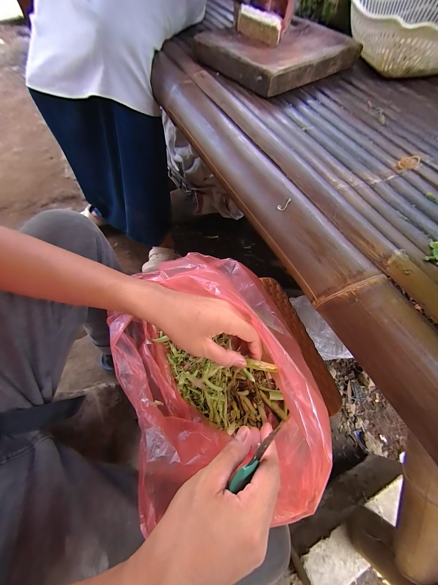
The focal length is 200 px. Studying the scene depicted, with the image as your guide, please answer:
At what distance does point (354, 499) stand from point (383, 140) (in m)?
0.853

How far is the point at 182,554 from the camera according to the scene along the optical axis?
0.438ft

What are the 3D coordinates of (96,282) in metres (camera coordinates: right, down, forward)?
(-0.131, -0.009, 0.216)

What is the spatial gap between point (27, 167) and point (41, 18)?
89.2 centimetres

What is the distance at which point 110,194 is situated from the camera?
74.6cm

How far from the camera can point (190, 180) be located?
3.387 feet

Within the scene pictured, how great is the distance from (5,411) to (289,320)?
0.468 m

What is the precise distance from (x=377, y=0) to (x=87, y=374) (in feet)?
4.148

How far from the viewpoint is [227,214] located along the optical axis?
3.785 feet

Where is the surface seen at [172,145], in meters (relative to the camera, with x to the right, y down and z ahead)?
(-0.214, -0.669, 0.969)

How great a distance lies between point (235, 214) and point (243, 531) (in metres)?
1.185

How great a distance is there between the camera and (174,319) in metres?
0.215

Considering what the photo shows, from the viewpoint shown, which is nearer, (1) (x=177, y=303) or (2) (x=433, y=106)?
(1) (x=177, y=303)

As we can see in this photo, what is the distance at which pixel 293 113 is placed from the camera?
1.315 feet

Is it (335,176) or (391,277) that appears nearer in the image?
(391,277)

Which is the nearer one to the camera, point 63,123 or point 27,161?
point 63,123

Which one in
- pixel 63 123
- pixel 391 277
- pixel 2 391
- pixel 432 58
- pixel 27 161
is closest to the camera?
pixel 391 277

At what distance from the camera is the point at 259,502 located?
15.2 cm

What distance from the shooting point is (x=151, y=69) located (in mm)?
487

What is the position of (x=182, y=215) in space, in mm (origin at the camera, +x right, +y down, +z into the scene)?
(-192, -394, 1085)

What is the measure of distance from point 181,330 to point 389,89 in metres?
0.670

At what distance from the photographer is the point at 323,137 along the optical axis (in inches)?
14.56

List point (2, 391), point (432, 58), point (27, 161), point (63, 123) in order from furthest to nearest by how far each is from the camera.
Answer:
point (27, 161)
point (63, 123)
point (432, 58)
point (2, 391)
